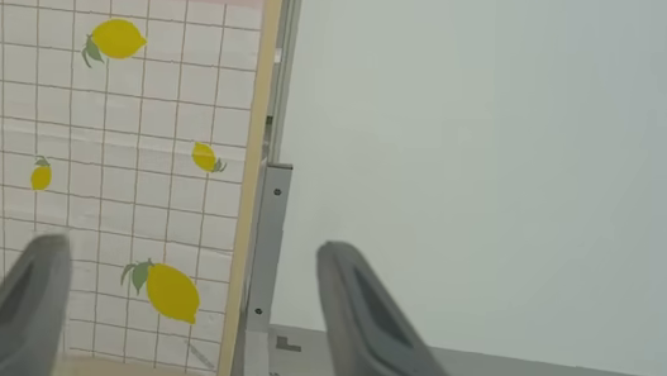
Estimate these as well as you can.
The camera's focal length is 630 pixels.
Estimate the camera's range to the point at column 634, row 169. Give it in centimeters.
108.0 centimetres

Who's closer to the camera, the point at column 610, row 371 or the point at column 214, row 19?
the point at column 214, row 19

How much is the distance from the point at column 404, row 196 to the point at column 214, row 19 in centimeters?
43.5 centimetres

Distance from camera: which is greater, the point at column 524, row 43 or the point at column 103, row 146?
the point at column 524, row 43

